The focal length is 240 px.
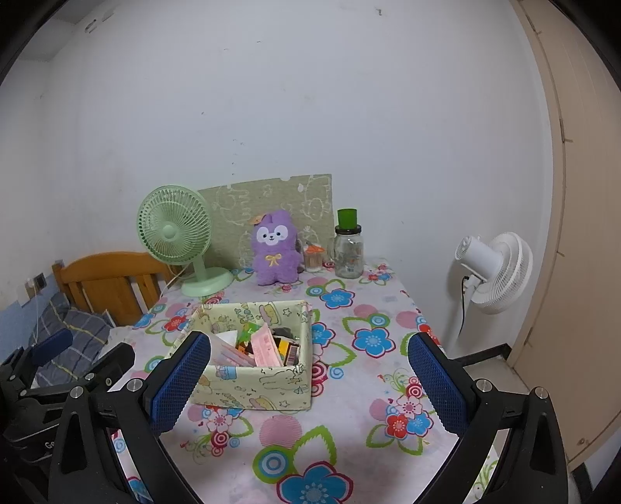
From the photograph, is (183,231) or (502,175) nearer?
(183,231)

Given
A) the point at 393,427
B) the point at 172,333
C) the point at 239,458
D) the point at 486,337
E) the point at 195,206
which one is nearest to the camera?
the point at 239,458

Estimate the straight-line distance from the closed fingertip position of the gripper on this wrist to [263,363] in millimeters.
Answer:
218

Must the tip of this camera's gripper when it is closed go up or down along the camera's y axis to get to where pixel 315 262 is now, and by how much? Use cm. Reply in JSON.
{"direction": "up", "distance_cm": 4.6}

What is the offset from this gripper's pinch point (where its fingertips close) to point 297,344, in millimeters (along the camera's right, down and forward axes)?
(-16, 72, 189)

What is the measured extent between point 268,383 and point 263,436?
87 mm

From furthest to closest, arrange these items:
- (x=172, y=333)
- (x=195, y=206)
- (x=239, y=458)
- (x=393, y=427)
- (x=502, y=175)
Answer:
(x=502, y=175) → (x=195, y=206) → (x=172, y=333) → (x=393, y=427) → (x=239, y=458)

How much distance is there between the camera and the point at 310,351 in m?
0.344

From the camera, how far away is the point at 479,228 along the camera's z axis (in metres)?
0.744

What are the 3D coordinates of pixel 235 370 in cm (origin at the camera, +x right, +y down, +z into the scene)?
(-8.7, 12.4, 25.6)

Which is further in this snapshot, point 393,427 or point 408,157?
point 408,157

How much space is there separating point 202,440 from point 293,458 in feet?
0.426

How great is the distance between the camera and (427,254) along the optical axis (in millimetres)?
787

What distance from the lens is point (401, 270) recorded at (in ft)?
2.652

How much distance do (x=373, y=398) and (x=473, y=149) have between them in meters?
0.856

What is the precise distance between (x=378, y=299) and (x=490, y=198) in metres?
0.649

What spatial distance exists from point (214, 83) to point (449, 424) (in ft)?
2.891

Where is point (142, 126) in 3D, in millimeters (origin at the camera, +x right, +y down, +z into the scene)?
(-589, -492, 586)

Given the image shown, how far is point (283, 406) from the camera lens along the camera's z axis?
0.934 ft

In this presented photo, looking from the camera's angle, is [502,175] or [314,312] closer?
[314,312]

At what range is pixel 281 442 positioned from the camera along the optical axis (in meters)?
0.247

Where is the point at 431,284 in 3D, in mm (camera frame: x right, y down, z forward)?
(470, 71, 832)

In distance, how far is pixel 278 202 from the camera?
71.9 centimetres

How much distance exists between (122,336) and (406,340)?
0.845 metres

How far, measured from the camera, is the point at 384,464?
201 mm

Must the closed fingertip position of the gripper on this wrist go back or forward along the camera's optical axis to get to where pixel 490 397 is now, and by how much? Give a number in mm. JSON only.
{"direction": "back", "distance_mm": 76}

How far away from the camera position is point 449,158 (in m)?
0.654
